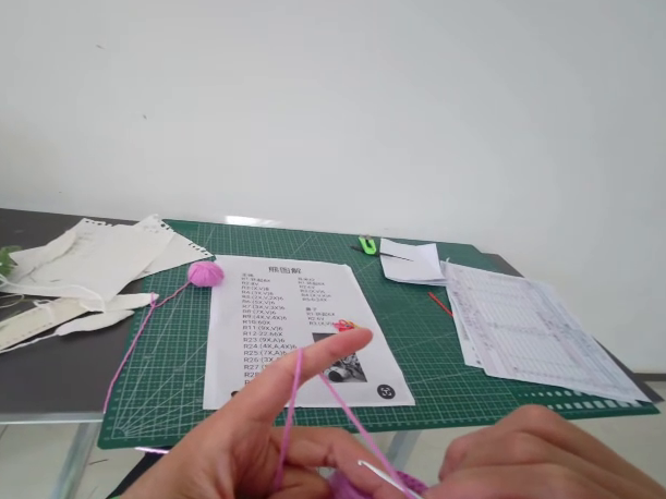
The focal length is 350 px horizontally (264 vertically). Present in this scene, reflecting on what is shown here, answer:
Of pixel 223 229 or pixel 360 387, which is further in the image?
pixel 223 229

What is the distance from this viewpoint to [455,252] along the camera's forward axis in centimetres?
68.4

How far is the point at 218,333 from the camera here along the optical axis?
1.150 feet

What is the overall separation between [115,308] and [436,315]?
1.338ft

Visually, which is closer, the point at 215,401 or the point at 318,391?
the point at 215,401

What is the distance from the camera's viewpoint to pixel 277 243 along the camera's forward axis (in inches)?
22.55

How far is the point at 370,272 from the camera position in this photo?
55.4 cm

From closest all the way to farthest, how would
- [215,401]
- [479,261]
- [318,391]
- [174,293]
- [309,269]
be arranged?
[215,401]
[318,391]
[174,293]
[309,269]
[479,261]

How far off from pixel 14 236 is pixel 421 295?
1.872 ft

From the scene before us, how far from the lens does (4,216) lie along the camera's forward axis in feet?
1.45

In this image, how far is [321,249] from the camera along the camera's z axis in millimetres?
590

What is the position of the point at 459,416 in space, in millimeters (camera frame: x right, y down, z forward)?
(130, 224, 336)

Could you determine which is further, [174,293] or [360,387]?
[174,293]

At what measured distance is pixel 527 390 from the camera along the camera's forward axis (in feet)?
1.29

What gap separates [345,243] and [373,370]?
32.9 cm

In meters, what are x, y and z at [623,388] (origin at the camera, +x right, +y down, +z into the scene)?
(0.355, 0.227, 0.440)

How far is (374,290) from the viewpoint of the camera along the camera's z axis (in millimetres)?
511

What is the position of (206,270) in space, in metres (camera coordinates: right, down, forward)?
(-0.150, 0.032, 0.397)

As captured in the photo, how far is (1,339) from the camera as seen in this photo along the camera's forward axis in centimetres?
26.8

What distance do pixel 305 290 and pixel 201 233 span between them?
0.694 feet

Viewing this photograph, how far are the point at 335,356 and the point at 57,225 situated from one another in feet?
1.67

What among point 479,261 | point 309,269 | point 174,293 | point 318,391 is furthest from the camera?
point 479,261

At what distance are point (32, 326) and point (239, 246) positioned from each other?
0.990 feet
